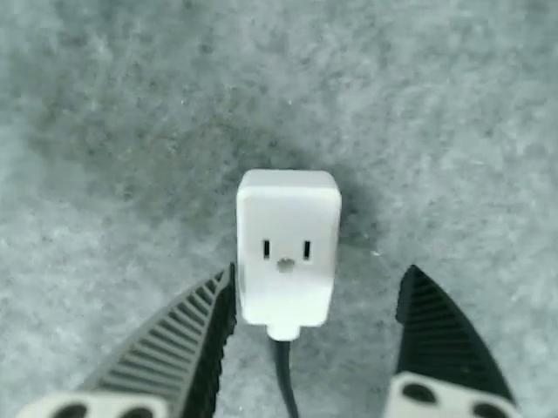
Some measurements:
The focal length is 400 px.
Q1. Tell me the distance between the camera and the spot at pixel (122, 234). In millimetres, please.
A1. 130 millimeters.

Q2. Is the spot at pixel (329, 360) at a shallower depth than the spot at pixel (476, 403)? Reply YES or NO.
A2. NO.

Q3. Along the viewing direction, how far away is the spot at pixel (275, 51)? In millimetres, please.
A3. 109 millimeters.

